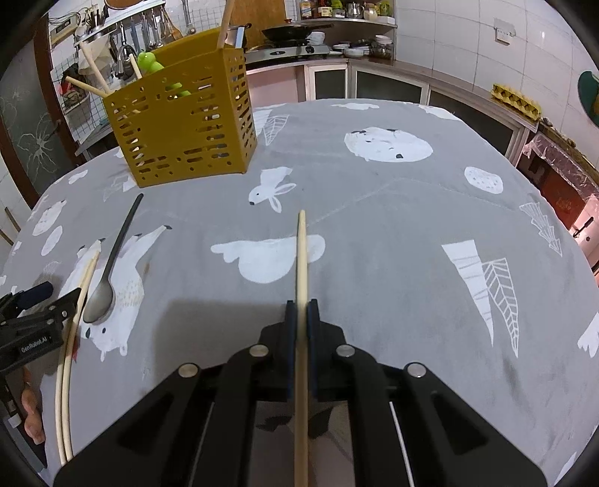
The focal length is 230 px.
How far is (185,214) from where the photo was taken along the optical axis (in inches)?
7.45

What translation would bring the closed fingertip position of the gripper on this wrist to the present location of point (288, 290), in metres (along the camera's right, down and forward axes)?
(-0.008, -0.010, 0.007)

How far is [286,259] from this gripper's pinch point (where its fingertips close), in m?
0.04

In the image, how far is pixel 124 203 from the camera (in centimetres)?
21.6

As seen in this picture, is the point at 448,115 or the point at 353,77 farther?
the point at 353,77

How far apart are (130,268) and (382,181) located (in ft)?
0.77

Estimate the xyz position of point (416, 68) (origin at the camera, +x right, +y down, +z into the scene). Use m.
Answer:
(0.687, -1.045, 0.924)

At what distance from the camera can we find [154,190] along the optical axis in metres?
0.22

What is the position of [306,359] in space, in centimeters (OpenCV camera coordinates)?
(0.3, 5.9, 10.9)

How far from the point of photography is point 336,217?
0.17 metres

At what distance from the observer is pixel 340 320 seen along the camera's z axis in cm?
12.2

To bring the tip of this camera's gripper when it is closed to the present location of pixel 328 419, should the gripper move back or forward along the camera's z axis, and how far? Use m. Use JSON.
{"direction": "back", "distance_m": 0.040}

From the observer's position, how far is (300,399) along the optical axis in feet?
0.32

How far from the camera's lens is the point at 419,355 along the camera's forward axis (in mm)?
103

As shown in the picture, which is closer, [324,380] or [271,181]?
[324,380]

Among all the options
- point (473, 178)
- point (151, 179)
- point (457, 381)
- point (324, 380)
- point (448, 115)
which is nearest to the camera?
point (324, 380)

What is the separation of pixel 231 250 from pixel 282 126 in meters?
0.21

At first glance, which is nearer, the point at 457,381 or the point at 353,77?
the point at 457,381

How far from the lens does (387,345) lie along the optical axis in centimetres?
11.0

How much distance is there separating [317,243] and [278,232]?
0.098 feet

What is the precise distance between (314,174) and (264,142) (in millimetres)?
95

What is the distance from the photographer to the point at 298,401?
9.5cm

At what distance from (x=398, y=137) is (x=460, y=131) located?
0.526ft

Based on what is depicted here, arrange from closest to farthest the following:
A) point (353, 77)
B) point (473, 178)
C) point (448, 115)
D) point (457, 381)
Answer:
point (457, 381) < point (473, 178) < point (448, 115) < point (353, 77)

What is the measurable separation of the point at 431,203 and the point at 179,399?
213 millimetres

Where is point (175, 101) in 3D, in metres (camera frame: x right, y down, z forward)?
(-0.117, -0.135, 0.162)

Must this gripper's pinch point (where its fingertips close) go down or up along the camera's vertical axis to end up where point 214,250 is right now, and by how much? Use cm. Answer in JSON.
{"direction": "up", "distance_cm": 3.3}
